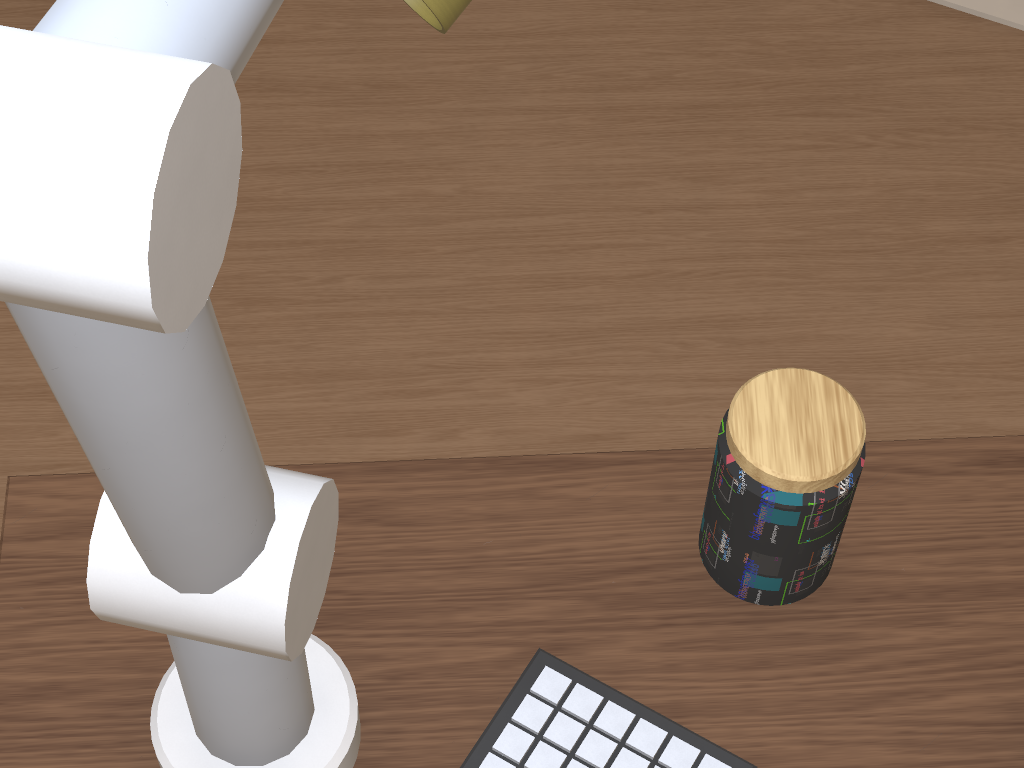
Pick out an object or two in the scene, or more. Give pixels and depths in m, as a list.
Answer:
- jar (781,485): 0.920 m

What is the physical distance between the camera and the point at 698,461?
1.073m

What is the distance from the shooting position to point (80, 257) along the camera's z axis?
20.14 inches

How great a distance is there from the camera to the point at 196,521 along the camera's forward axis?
707mm

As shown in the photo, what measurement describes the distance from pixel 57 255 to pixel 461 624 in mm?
533

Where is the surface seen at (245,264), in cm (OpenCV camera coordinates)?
(-31.6, -14.2, 220.2)

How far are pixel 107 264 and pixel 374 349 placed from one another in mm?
1622

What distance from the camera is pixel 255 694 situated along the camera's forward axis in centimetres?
86.2

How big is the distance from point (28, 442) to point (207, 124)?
62.48 inches

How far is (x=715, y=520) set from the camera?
98.3 cm

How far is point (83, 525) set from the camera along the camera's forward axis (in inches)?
41.03

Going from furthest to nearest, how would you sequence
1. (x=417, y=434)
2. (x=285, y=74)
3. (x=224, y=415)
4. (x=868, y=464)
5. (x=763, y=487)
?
(x=285, y=74) > (x=417, y=434) > (x=868, y=464) > (x=763, y=487) > (x=224, y=415)

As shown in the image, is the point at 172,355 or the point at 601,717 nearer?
the point at 172,355

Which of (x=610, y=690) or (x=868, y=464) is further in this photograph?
(x=868, y=464)

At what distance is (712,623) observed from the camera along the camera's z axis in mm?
1013

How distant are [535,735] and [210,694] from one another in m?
0.183

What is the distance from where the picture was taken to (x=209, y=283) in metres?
0.568

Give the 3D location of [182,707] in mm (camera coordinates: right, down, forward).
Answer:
(-167, 164, 941)
